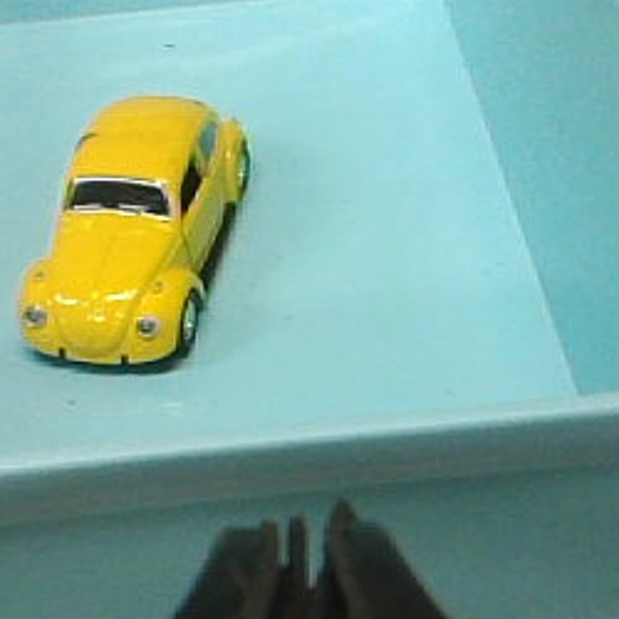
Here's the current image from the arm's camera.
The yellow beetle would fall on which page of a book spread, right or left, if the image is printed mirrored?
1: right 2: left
1
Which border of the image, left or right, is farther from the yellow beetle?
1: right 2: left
1
